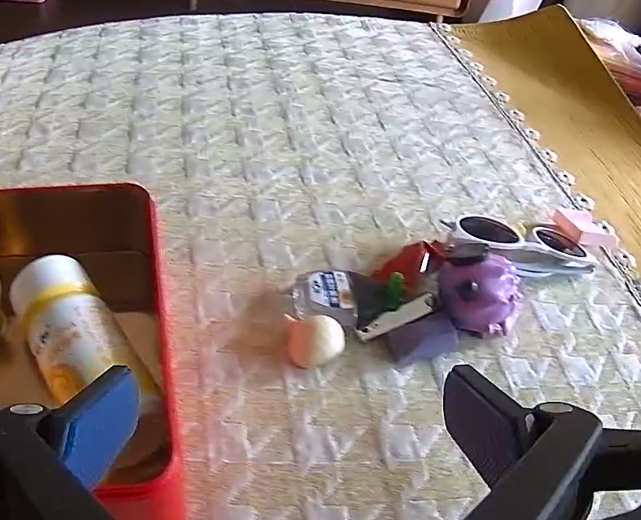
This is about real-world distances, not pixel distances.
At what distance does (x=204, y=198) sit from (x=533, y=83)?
42.9 cm

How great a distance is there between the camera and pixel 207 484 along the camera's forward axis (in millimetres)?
268

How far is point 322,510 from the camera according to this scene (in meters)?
0.27

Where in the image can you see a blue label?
[328,292]

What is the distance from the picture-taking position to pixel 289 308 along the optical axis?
35.7cm

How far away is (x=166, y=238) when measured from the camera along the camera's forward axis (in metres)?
0.38

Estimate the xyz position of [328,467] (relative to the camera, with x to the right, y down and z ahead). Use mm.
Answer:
(5, 100, 284)

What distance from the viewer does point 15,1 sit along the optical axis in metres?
1.70

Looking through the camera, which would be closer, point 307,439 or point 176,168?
point 307,439

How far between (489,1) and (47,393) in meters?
1.77

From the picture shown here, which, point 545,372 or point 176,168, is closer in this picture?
point 545,372

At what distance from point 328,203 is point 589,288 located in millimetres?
198

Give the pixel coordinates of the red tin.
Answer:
(160, 362)

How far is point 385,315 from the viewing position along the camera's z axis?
35.4cm

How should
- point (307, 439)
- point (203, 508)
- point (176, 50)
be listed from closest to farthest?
point (203, 508)
point (307, 439)
point (176, 50)

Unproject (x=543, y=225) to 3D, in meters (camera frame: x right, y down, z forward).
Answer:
(0.174, -0.025, 0.453)

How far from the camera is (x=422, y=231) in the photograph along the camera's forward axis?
42.4 cm

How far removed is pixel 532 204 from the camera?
1.544ft

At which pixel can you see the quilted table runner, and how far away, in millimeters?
[283, 111], 513 millimeters

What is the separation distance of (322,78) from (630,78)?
0.39m
